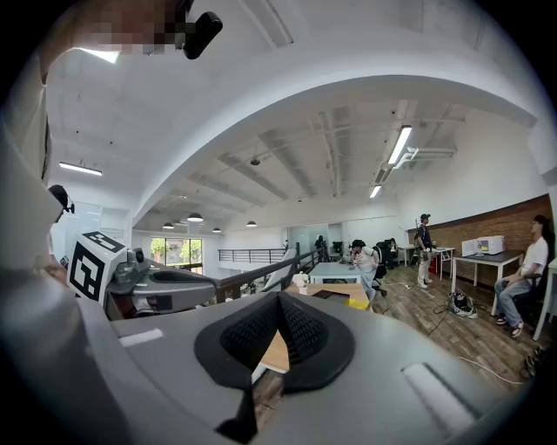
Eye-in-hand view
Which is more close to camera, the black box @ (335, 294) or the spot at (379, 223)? The black box @ (335, 294) is closest.
